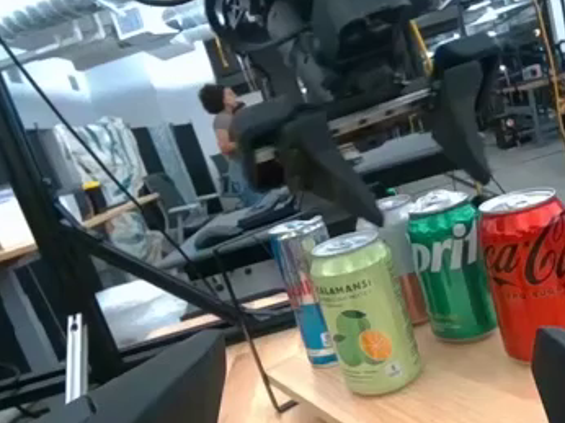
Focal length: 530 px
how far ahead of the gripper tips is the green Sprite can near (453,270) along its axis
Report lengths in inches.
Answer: 12.3 inches
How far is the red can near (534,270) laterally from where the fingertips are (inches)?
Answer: right 5.0 inches
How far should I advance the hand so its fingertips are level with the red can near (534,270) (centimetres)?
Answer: 24.3 centimetres
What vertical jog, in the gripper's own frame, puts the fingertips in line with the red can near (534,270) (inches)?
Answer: down 3.2 inches
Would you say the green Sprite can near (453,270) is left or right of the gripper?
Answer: right
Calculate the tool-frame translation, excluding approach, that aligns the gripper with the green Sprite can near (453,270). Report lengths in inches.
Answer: right 3.4 inches and down 4.3 inches
